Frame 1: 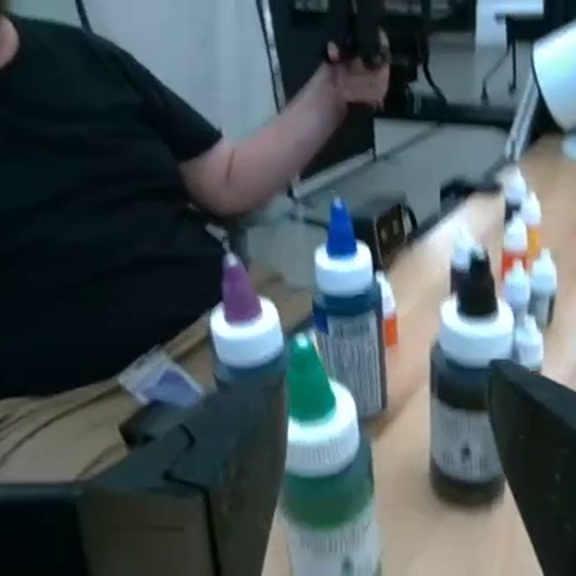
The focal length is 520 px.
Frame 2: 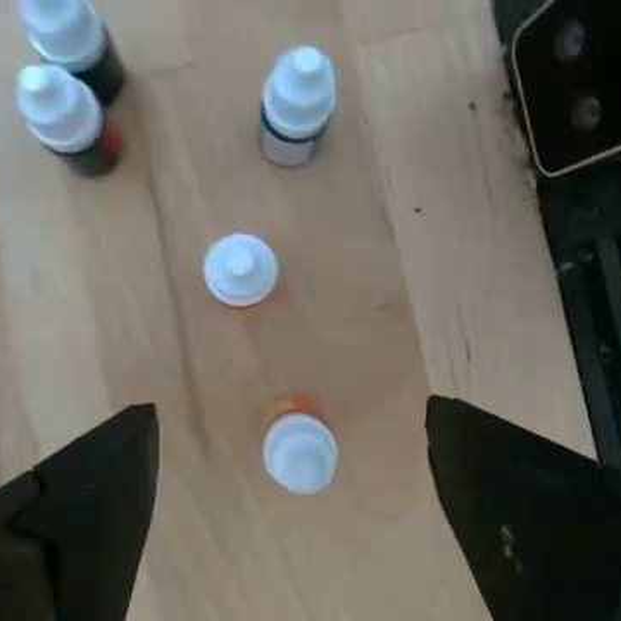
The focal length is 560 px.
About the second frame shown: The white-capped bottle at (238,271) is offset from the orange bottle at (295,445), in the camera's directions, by 1.3 cm to the left, 3.9 cm up and 0.4 cm back.
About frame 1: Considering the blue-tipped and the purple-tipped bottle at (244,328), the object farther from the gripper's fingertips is the blue-tipped.
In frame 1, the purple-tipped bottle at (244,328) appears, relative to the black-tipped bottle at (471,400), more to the left.
